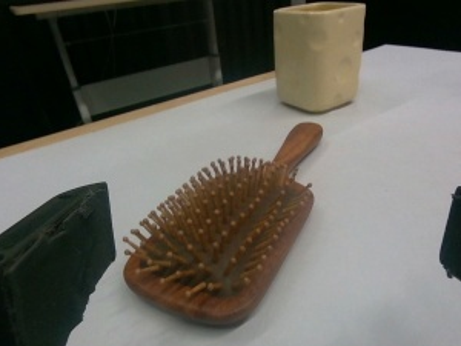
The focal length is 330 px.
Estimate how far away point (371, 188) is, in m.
0.26
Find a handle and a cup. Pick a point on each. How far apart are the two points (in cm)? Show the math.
Handle: at (303, 137), depth ~ 30.9 cm
Cup: at (318, 26), depth ~ 34.4 cm
Gap across the image ~ 12.2 cm
Depth gap = 34.4 - 30.9 = 3.5 cm
Straight-line distance = sqrt(gap across the image**2 + depth gap**2) = sqrt(12.2**2 + 3.5**2) = 12.7 cm
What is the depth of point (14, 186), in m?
0.32
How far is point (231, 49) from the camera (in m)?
1.95
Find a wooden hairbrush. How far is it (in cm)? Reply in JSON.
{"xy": [211, 272], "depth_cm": 16.7}
